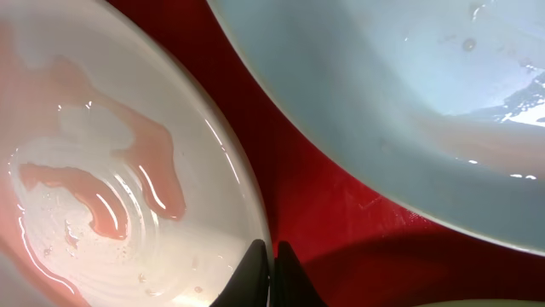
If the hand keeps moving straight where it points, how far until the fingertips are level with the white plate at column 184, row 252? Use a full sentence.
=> Projected onto the approach axis, the distance from the fingertips to the white plate at column 184, row 252 comes to 1.9 centimetres.
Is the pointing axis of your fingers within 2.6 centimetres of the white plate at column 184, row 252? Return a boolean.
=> False
